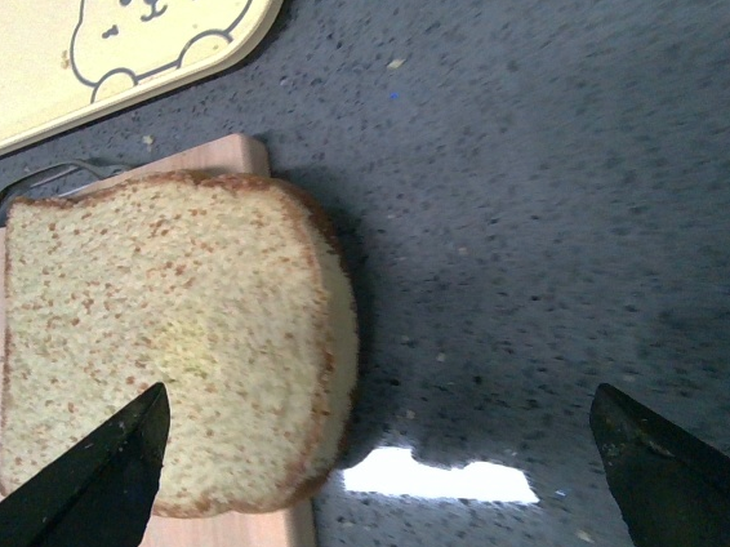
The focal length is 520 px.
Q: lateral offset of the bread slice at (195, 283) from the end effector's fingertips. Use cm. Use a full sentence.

The arm's lateral step to align the jaws with the bread slice at (195, 283) is 4.8 cm to the left.

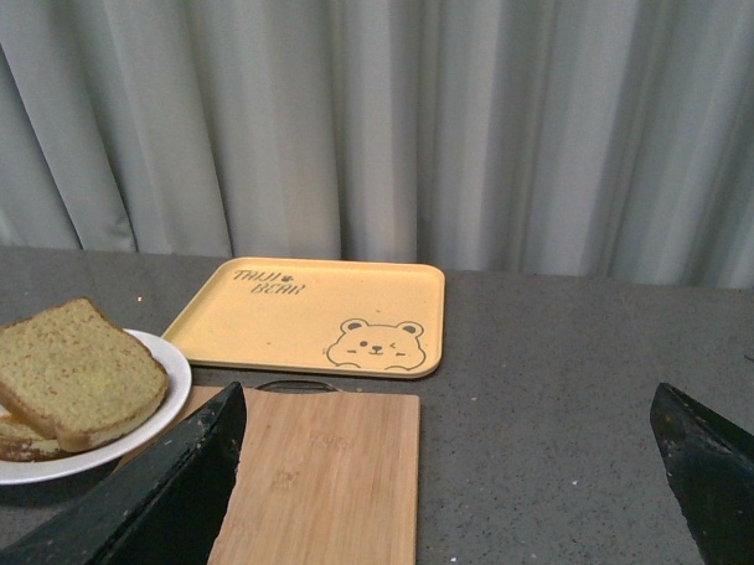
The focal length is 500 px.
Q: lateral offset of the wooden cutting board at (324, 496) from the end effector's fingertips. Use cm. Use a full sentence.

The arm's lateral step to align the jaws with the wooden cutting board at (324, 496) is 6.3 cm to the left.

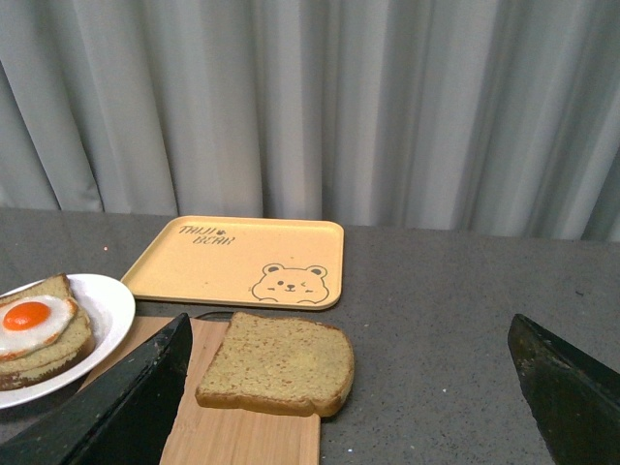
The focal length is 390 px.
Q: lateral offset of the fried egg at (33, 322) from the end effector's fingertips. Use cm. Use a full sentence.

The arm's lateral step to align the jaws with the fried egg at (33, 322) is 31.0 cm to the left.

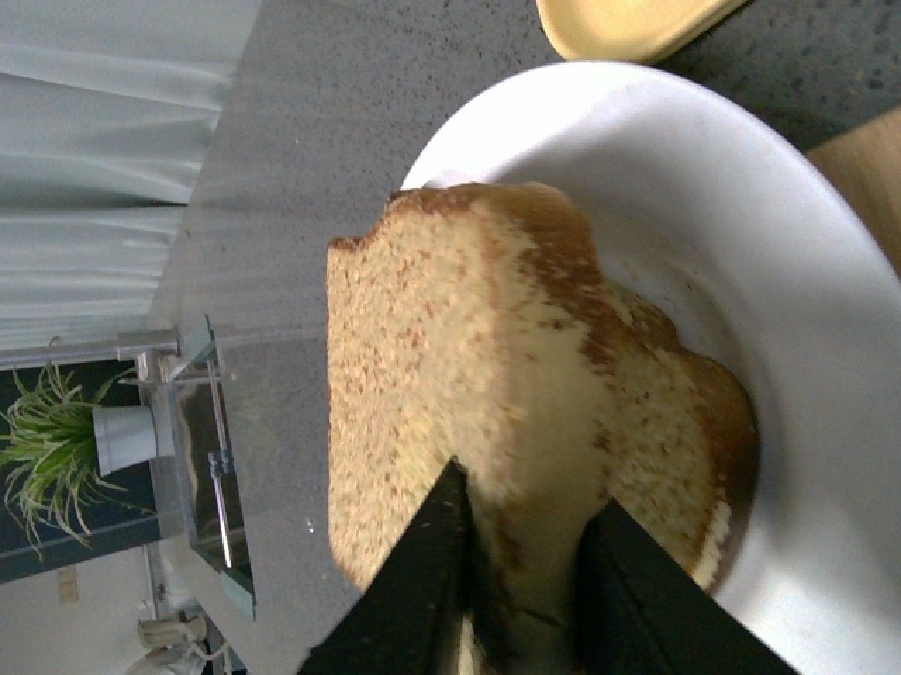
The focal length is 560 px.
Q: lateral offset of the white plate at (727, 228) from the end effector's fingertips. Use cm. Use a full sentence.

The arm's lateral step to align the jaws with the white plate at (727, 228) is 4.6 cm to the right.

